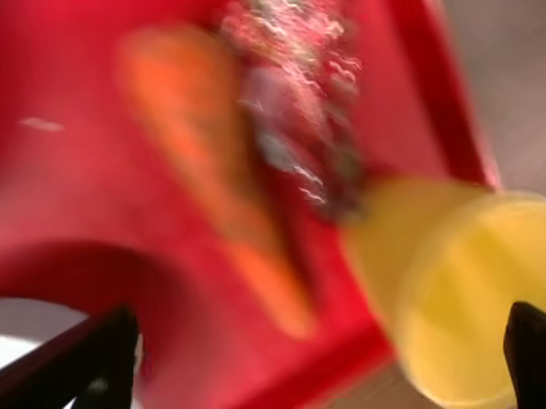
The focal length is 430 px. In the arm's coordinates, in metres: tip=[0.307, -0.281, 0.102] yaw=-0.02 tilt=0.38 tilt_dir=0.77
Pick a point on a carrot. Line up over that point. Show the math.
Carrot: at (181, 68)
Spot straight below the gripper: (266, 214)
Offset right in the picture ~ -0.029 m
Offset up in the picture ~ 0.057 m
Picture right, in the arm's axes = (cos(yaw), sin(yaw)) = (cos(-0.02), sin(-0.02)) = (1.000, -0.020)
Picture up, in the arm's axes = (-sin(yaw), cos(yaw)) = (0.020, 1.000)
Move = offset right * picture right + offset up * picture up = -0.029 * (1.000, -0.020) + 0.057 * (0.020, 1.000) = (-0.028, 0.058) m
Target = tip + move = (0.307, -0.281) + (-0.028, 0.058) = (0.279, -0.223) m
Distance to move = sqrt((-0.028)**2 + 0.058**2) = 0.064 m
Lined up already (within 0.02 m)? 0.064 >= 0.02, so no
